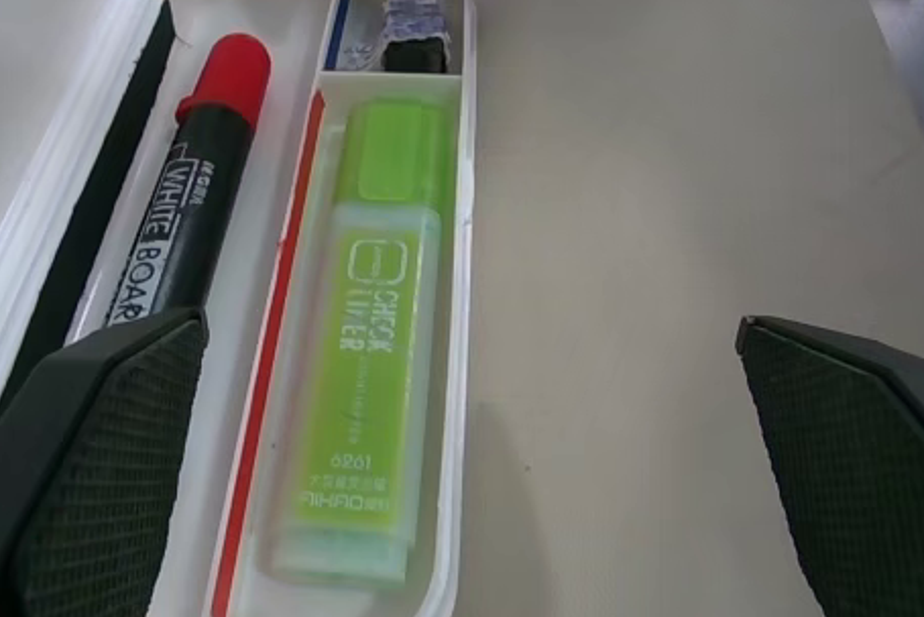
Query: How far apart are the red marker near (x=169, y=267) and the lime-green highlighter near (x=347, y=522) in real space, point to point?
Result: 2.6 inches.
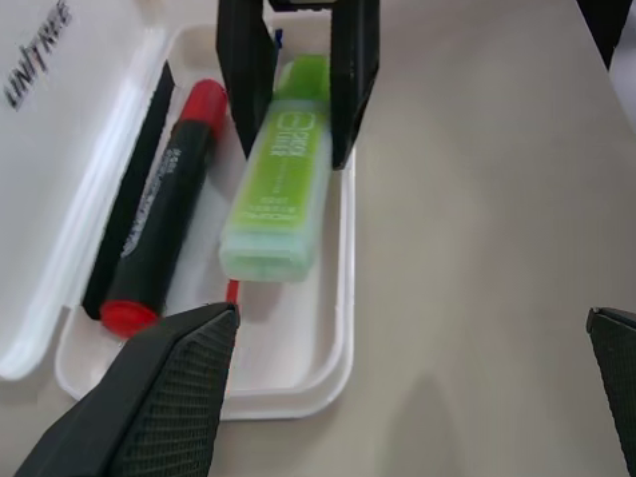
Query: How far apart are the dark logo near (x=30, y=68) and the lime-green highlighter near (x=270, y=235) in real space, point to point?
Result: 3.7 inches.
